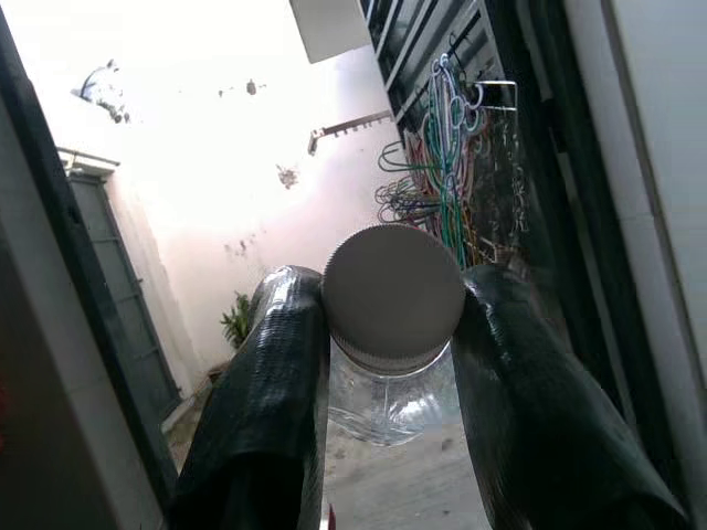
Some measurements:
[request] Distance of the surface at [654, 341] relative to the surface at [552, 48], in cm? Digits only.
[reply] 56.4
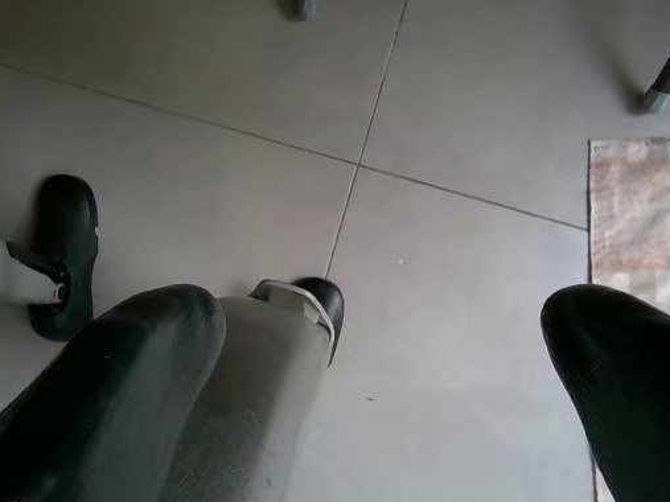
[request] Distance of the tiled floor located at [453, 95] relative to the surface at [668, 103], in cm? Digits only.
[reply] 25.1
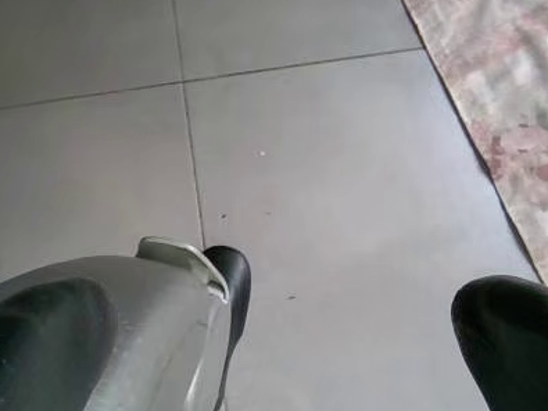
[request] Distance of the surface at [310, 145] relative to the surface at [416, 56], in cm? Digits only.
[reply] 16.4
